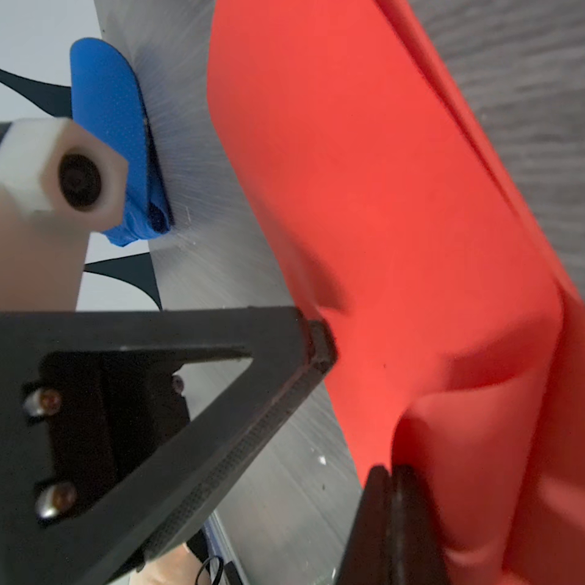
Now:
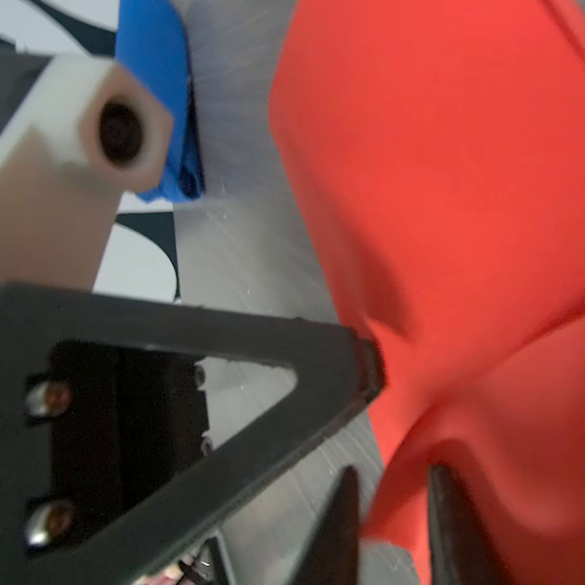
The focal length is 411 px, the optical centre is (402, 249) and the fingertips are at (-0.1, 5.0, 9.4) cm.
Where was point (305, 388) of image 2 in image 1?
[260, 360]
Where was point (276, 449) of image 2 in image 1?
[242, 414]
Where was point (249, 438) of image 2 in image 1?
[219, 408]
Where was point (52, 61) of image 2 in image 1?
[11, 126]
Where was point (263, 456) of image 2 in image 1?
[233, 421]
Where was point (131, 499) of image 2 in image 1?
[123, 473]
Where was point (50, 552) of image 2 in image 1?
[59, 522]
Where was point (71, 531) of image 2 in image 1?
[75, 506]
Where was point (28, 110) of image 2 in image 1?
out of view
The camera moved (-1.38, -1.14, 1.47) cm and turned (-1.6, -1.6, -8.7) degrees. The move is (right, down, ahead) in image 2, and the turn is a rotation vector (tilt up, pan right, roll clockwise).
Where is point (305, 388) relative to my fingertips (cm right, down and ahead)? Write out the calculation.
Match in image 1: (260, 360)
Lens distortion: small
Corrected for the turn = (260, 360) rotated by (1.6, 1.6, 8.7) degrees = (260, 325)
Disparity in y = 325 - 388 = -63 px
Pixels from centre = 325 - 249 = 76 px
Depth = (focal length * move down - pixels from centre * move ahead) / disparity = (411 * (-1.14) - 76 * 1.47) / (-63) = (-468.54 - 111.72) / (-63) = -580.26 / (-63) = 9.2 cm
Right of the camera ~ -2.2 cm
Down from the camera ~ 2.9 cm
From the fingertips = (right, down, depth) - fingertips = (-2.2, 2.9, 9.2) - (-0.1, 5.0, 9.4) = (-2.1, -2.1, -0.2) cm
Is that point where the fingertips would close? no
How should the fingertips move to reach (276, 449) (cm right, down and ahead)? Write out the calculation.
Match in image 1: (242, 414)
Lens distortion: small
Corrected for the turn = (242, 414) rotated by (1.6, 1.6, 8.7) degrees = (235, 375)
Disparity in y = 375 - 449 = -74 px
Pixels from centre = 375 - 249 = 126 px
Depth = (focal length * move down - pixels from centre * move ahead) / disparity = (411 * (-1.14) - 126 * 1.47) / (-74) = (-468.54 - 185.22) / (-74) = -653.76 / (-74) = 8.8 cm
Right of the camera ~ -2.7 cm
Down from the camera ~ 4.0 cm
From the fingertips = (right, down, depth) - fingertips = (-2.7, 4.0, 8.8) - (-0.1, 5.0, 9.4) = (-2.6, -1.0, -0.6) cm
Is that point where the fingertips would close? maybe
